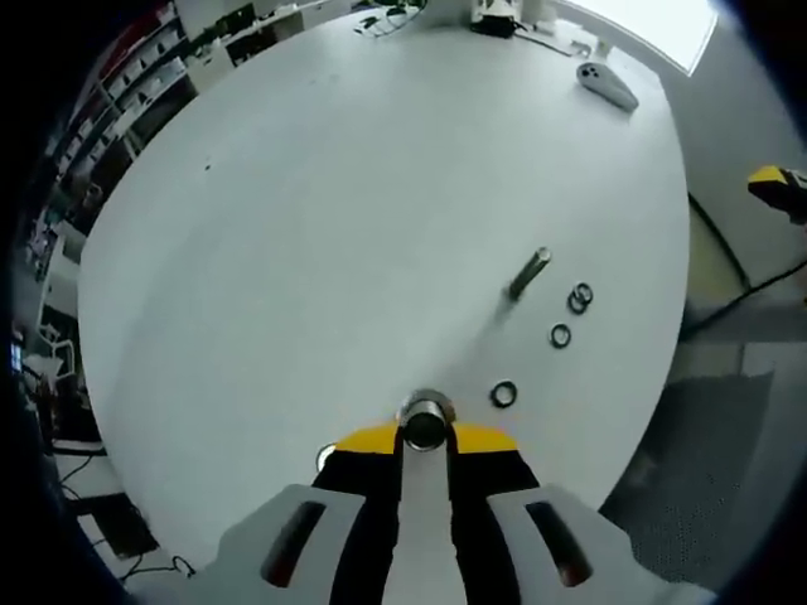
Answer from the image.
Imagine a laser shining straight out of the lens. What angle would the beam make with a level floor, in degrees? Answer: approx. 73 deg
